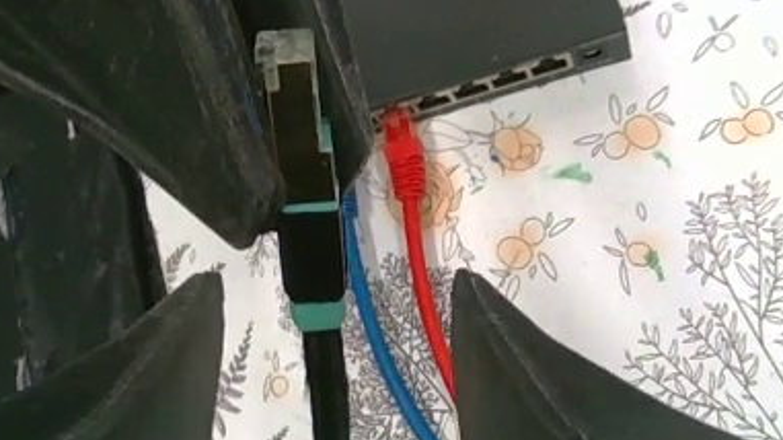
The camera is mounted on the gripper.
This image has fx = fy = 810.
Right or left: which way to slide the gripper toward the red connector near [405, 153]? right
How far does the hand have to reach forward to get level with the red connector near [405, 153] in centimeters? 11.8 centimetres
